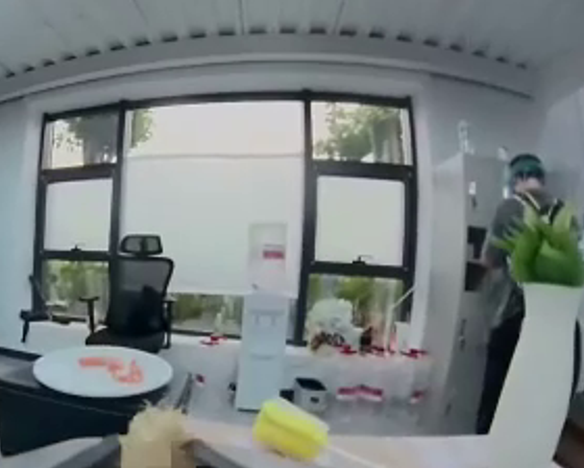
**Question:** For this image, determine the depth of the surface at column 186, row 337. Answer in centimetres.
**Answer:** About 239.2 cm from the camera.

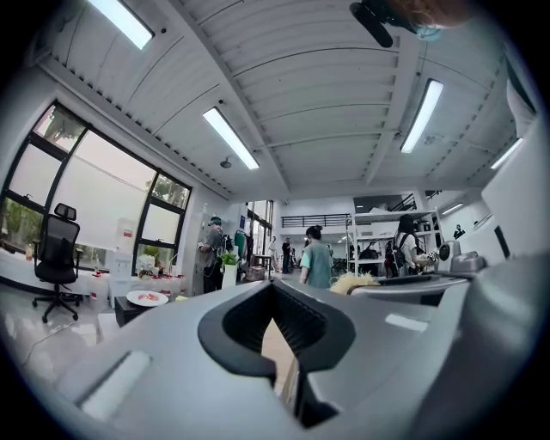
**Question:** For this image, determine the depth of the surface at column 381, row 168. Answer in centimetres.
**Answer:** About 227.4 cm from the camera.

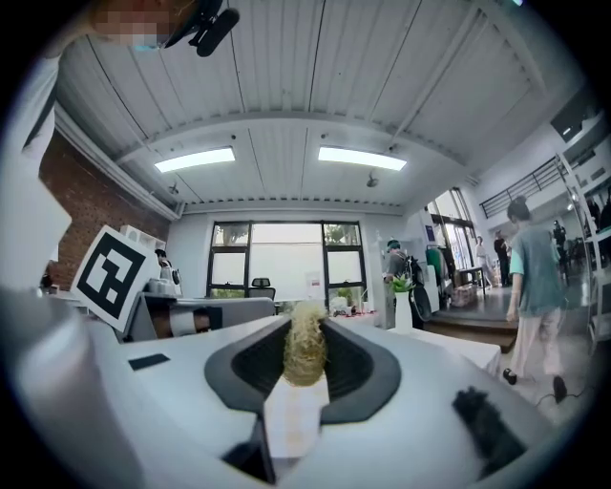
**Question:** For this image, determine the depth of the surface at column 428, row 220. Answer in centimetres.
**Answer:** About 357.4 cm from the camera.

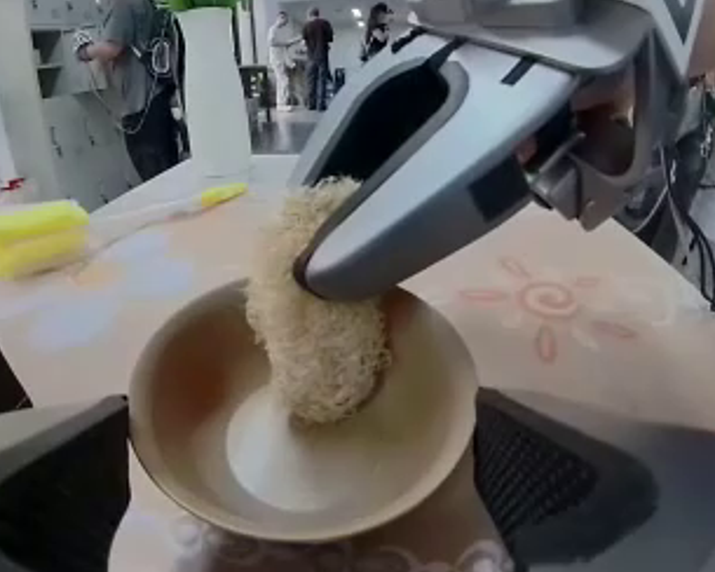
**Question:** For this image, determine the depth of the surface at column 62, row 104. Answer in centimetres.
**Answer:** About 150.5 cm from the camera.

